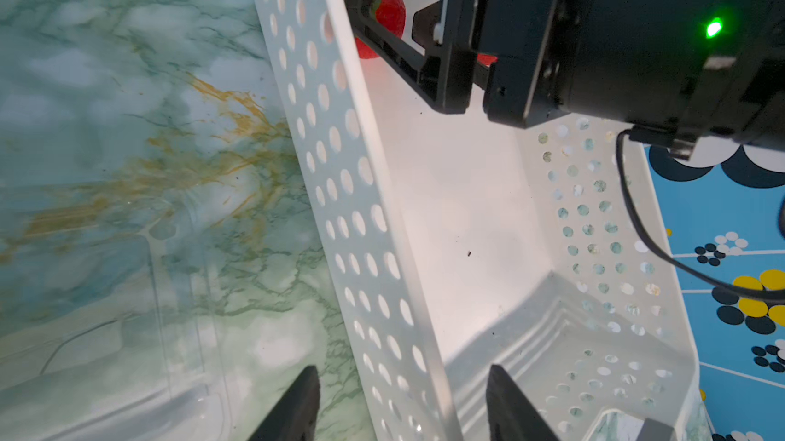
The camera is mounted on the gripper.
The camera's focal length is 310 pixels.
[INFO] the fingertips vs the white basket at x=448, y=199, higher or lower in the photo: lower
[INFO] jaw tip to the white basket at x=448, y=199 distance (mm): 134
